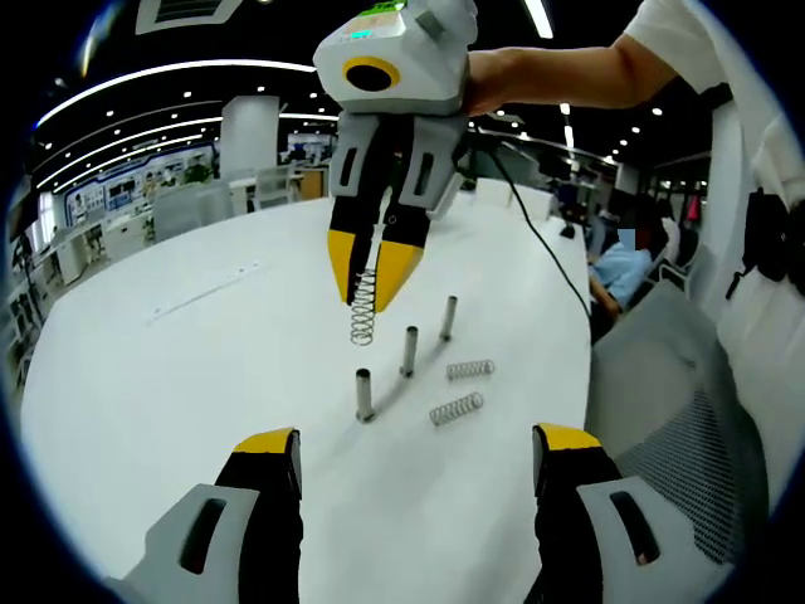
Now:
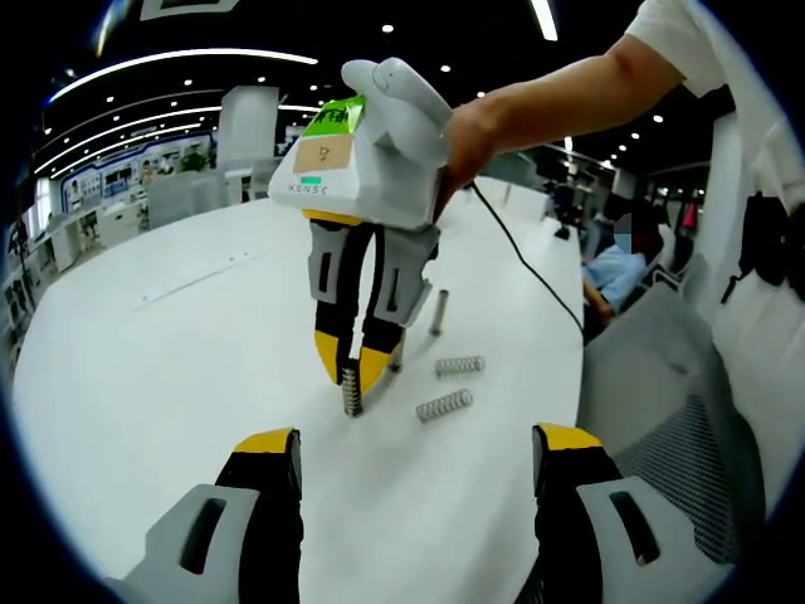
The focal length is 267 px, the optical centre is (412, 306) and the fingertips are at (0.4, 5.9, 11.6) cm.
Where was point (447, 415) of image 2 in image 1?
[459, 418]
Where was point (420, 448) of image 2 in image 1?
[432, 452]
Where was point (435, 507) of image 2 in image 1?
[447, 508]
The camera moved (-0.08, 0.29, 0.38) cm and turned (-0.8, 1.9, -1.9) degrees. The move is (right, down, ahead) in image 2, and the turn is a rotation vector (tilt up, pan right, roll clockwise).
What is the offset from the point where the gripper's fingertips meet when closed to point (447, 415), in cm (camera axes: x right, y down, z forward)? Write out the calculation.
Match in image 1: (459, 418)
Lens distortion: small
Corrected for the turn = (459, 418) rotated by (0.8, -1.9, 1.9) degrees = (446, 414)
Parallax in x = 446 − 447 = -1 px, too small to triangulate
Estimated depth ≈ 23.3 cm
Right of the camera ≈ 3.2 cm
Down from the camera ≈ 10.1 cm
Offset = (right, down, depth) − fingertips = (3.2, 10.1, 23.3) − (0.4, 5.9, 11.6) = (2.8, 4.2, 11.7) cm
Would the fingertips close on that exact spot? no
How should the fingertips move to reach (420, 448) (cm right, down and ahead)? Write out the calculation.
Match in image 1: (432, 452)
Lens distortion: too large to triangulate
Estimated depth ≈ 20.0 cm
Right of the camera ≈ 0.7 cm
Down from the camera ≈ 11.9 cm
Offset = (right, down, depth) − fingertips = (0.7, 11.9, 20.0) − (0.4, 5.9, 11.6) = (0.3, 6.0, 8.4) cm
Would the fingertips close on that exact spot? no
